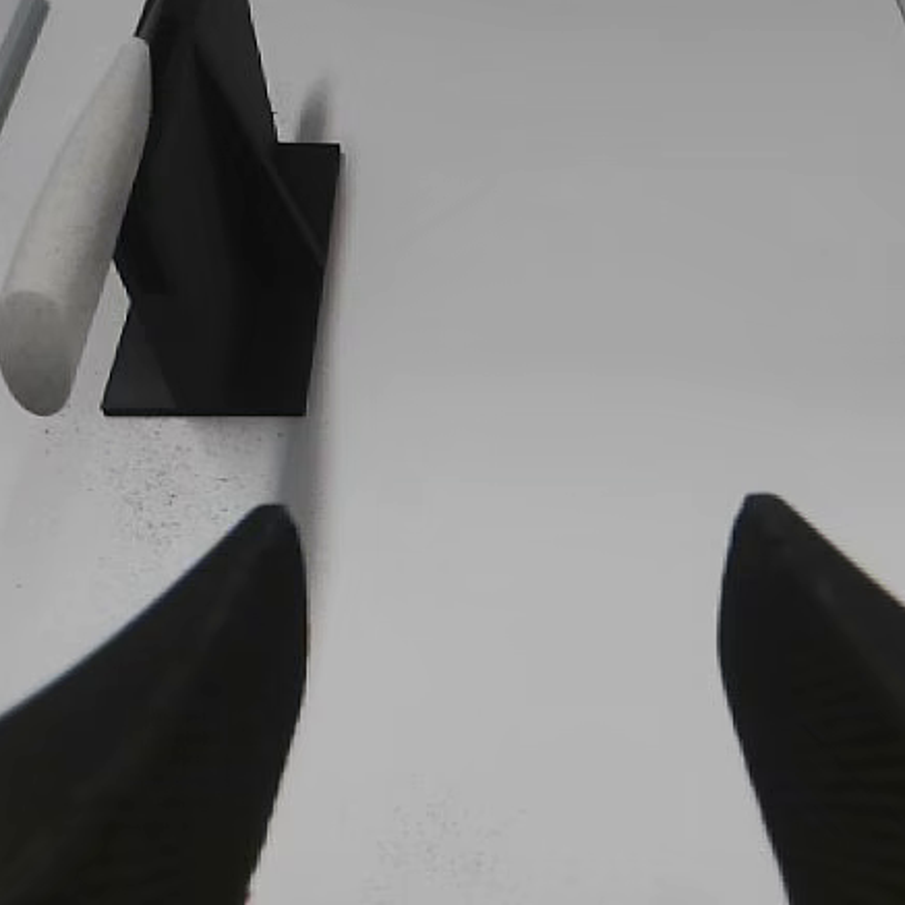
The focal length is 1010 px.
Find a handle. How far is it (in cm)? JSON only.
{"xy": [63, 257], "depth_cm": 25.2}
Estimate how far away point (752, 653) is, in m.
0.109
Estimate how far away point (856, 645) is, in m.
0.086
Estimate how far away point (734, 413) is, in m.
0.407
